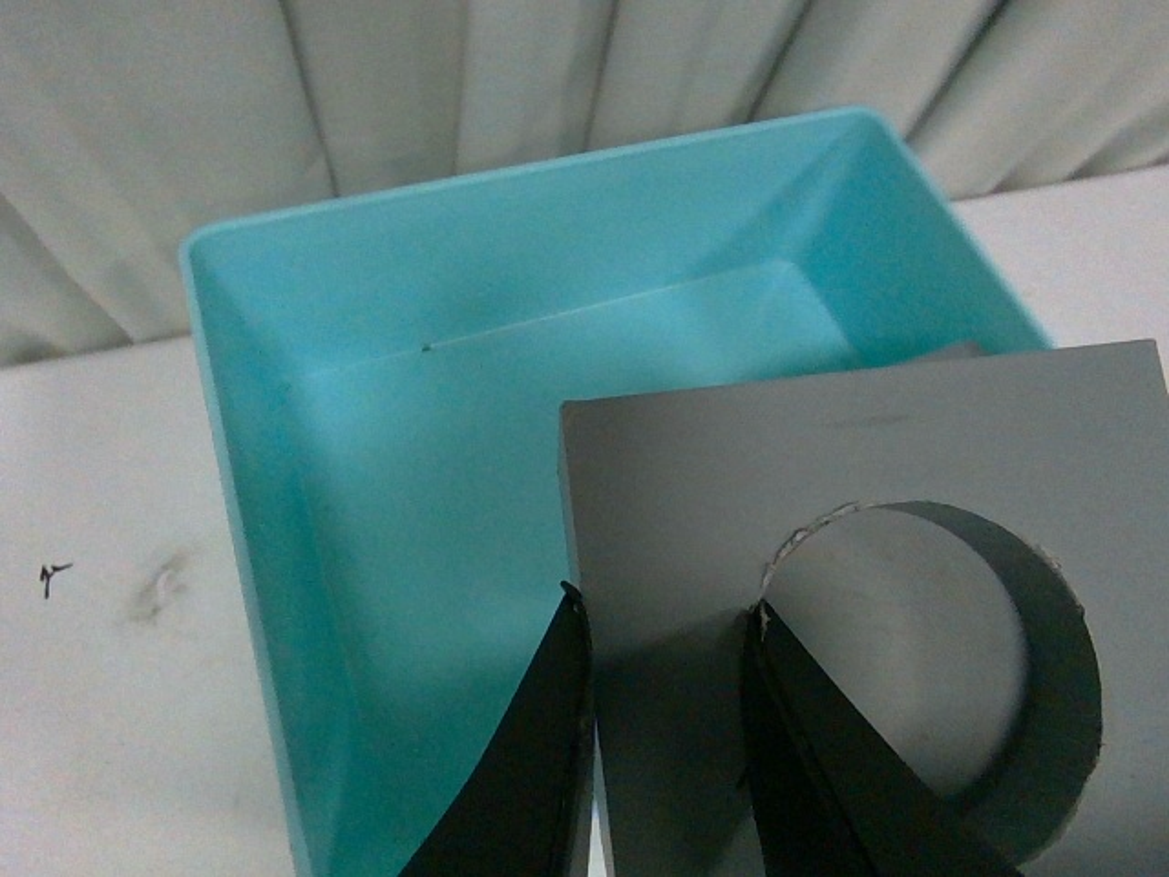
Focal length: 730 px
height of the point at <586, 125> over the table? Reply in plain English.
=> Its height is 3.9 in.
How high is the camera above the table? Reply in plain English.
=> The camera is at 12.8 in.
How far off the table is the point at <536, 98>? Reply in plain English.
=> Its height is 4.9 in.
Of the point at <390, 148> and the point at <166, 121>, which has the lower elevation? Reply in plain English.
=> It's the point at <390, 148>.
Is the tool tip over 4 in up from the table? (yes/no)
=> yes
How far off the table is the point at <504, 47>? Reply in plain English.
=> Its height is 5.9 in.
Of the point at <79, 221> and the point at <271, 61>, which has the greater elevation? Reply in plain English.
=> The point at <271, 61> is higher.
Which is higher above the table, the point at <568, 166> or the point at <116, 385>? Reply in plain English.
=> The point at <568, 166> is higher.
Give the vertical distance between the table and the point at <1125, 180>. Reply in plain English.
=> It's 0.0 in up.
